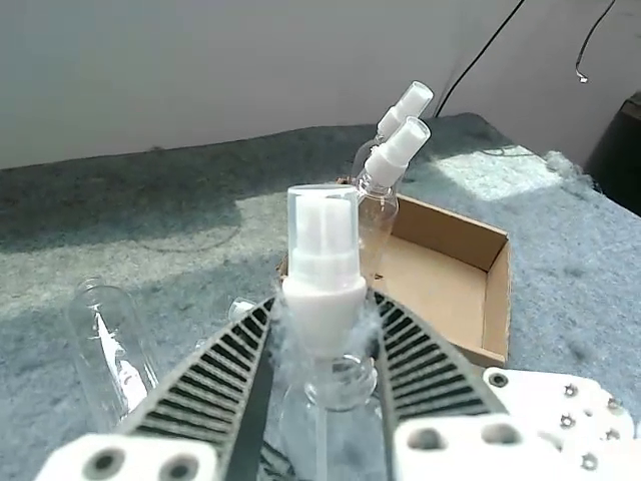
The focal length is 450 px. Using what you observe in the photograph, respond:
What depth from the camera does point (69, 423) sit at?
0.24m

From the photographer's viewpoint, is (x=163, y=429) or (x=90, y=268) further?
(x=90, y=268)

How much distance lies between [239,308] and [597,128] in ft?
3.15

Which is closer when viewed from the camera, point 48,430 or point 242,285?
point 48,430

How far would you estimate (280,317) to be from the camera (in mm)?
113

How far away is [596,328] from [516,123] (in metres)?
0.50

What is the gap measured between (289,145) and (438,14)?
0.25m

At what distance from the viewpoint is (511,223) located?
0.49m

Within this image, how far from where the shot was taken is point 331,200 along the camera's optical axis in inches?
4.02

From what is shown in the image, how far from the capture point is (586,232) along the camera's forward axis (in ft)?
1.65

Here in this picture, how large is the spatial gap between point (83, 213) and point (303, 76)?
274 millimetres

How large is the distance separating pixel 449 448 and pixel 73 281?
0.31 meters

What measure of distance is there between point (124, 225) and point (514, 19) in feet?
1.89

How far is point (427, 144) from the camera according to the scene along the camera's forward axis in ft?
1.97

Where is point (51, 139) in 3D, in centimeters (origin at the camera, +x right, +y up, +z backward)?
(-23.7, 8.8, -40.1)

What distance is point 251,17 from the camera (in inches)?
17.03

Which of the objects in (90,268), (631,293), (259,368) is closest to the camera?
(259,368)

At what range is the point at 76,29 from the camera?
361 millimetres

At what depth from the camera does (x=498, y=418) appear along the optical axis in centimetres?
7.8

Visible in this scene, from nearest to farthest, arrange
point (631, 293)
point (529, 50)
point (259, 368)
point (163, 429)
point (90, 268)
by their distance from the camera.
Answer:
point (163, 429) → point (259, 368) → point (90, 268) → point (631, 293) → point (529, 50)

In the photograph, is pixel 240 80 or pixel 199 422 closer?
pixel 199 422

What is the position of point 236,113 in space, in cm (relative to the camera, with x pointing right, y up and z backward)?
(-9.0, 13.5, -48.7)

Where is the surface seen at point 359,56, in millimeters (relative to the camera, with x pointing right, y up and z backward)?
(45, 214, -530)
